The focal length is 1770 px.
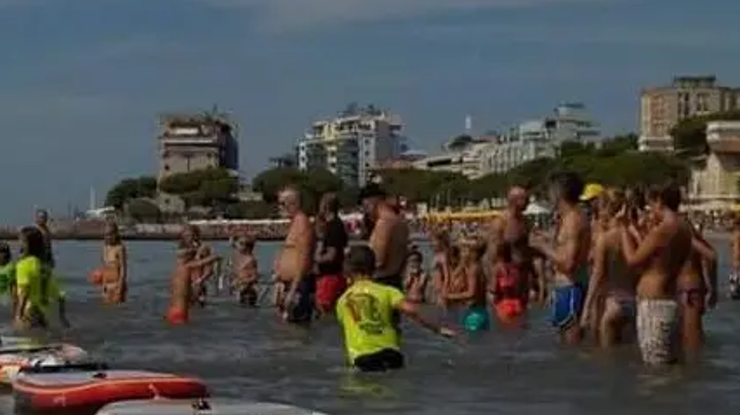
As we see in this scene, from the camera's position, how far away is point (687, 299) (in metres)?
14.4

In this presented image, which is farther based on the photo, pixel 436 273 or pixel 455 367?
pixel 436 273

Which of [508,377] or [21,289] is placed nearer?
[508,377]

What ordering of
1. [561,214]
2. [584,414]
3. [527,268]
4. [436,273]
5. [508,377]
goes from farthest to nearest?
[436,273] → [527,268] → [561,214] → [508,377] → [584,414]

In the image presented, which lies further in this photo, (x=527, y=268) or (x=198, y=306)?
(x=198, y=306)

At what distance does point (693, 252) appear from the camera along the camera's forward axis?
1412cm

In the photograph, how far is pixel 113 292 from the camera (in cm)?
2438

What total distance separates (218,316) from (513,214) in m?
5.58

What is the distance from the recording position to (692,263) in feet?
46.6

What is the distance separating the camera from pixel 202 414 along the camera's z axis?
9249 millimetres

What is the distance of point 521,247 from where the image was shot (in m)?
17.8

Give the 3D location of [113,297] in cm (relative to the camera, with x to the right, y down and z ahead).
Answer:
(-349, 123, 2424)

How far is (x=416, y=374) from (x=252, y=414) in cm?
367

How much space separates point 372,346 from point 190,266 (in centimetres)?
906

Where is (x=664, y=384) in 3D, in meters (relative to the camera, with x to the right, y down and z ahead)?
(1.96, 1.18, 11.81)

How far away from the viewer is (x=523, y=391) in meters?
11.7

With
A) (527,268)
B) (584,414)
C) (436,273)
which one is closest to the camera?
(584,414)

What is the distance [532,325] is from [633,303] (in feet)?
14.2

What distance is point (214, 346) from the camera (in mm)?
16244

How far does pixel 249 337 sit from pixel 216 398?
22.0ft

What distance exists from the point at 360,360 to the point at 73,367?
6.28 ft

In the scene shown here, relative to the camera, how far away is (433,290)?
955 inches

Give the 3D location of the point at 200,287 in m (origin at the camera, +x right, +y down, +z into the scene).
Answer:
(-2.26, 1.07, 23.74)
